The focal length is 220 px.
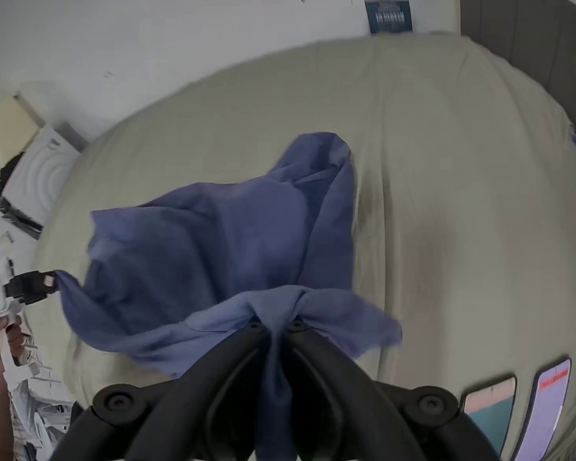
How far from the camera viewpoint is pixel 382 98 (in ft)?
1.149

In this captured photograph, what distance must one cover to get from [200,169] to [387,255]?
364mm

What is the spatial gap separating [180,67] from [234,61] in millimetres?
252

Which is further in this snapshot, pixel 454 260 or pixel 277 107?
pixel 277 107

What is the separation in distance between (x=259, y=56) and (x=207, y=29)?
251 mm

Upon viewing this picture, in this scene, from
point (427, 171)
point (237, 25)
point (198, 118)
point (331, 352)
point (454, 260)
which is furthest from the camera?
point (237, 25)

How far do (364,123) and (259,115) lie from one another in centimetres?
22.5

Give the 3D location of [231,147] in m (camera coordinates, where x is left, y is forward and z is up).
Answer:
(0.110, 0.409, 0.163)

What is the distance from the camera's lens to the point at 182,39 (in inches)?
24.01

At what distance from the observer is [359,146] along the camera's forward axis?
0.317 metres

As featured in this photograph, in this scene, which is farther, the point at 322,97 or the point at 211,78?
the point at 211,78

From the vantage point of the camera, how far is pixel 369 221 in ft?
0.870

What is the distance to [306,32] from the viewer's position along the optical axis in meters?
0.621

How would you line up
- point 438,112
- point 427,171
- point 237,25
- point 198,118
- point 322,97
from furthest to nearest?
point 237,25, point 198,118, point 322,97, point 438,112, point 427,171

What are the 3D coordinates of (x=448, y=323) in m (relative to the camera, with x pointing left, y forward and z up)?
(-0.175, 0.189, -0.103)

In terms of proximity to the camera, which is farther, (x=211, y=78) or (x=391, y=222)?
(x=211, y=78)

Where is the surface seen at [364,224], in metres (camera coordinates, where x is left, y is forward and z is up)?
(-0.095, 0.265, 0.006)

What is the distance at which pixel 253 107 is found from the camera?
46.0 centimetres

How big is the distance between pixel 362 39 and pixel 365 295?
0.778 metres

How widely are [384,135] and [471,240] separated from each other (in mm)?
202

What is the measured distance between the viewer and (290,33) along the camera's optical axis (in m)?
0.625

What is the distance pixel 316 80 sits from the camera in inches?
17.52

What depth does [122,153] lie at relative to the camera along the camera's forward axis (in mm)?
612
